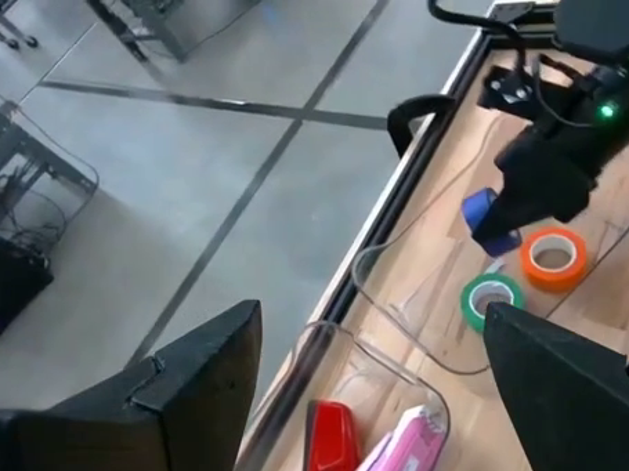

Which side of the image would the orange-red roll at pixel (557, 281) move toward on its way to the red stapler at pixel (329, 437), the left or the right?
left
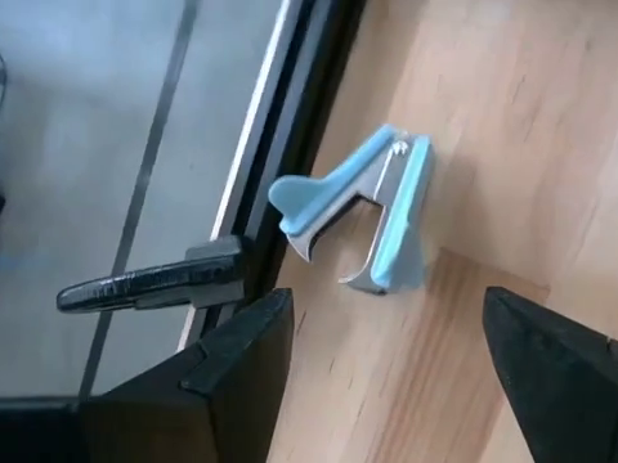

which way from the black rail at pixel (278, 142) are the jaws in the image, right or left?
right
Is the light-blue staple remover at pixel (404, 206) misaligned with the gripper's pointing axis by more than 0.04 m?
nope
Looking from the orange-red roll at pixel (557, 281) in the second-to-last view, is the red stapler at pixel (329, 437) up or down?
down
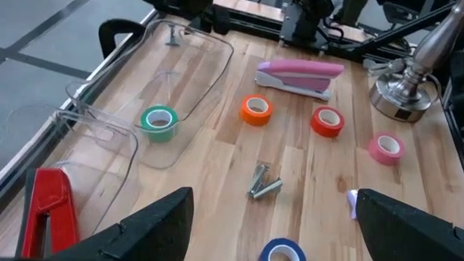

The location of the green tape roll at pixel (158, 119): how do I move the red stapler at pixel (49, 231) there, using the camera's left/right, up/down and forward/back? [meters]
right 0.077 m, up 0.151 m, forward 0.160 m
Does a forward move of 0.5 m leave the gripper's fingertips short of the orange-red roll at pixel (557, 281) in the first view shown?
nope
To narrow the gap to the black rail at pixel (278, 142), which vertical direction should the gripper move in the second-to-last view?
up
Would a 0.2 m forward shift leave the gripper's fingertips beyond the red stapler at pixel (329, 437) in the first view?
nope
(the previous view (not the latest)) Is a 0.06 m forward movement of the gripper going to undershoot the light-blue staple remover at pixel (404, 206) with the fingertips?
nope
